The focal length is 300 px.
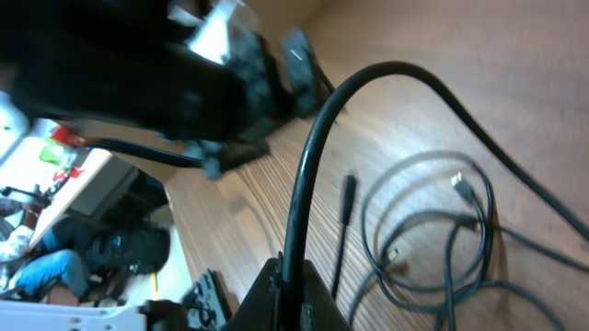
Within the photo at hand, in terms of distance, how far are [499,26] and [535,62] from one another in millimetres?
97

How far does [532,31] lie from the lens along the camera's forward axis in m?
0.408

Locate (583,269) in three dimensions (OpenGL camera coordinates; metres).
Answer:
(0.262, -0.094, -0.266)

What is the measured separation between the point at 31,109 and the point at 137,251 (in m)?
2.168

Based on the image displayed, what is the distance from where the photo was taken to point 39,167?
194.0cm

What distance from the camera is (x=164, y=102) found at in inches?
6.42

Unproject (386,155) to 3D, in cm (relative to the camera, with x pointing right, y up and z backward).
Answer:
(14.3, 1.3, -45.1)

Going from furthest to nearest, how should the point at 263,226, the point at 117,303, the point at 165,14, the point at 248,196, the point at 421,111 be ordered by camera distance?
the point at 117,303 → the point at 248,196 → the point at 263,226 → the point at 421,111 → the point at 165,14

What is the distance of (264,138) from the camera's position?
211mm

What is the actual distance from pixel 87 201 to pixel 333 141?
90.42 inches

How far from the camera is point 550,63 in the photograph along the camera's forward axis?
0.372 m

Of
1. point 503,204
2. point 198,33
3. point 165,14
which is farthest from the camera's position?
point 503,204

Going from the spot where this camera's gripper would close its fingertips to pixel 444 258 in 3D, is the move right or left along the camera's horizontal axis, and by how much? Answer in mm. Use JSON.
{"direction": "right", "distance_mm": 173}

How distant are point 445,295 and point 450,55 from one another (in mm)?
361

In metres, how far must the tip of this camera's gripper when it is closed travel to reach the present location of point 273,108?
0.112

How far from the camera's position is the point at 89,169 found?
175.0 centimetres

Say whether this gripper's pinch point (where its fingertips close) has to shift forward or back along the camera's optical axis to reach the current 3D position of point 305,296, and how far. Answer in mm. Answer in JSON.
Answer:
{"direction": "back", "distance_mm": 26}

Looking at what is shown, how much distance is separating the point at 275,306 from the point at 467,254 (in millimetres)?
332

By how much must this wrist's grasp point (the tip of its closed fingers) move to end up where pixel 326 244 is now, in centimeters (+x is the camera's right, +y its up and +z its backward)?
(5.1, -8.1, -34.2)

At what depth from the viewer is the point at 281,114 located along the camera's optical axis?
18.8cm

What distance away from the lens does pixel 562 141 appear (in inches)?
12.73

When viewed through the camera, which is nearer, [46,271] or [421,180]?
[421,180]

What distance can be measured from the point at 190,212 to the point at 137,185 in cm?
185.9

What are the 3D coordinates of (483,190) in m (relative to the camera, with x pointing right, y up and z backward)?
(0.224, -0.030, -0.346)

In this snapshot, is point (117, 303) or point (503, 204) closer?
point (503, 204)

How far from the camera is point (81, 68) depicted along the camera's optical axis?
132 mm

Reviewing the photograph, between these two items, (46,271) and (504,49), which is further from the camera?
(46,271)
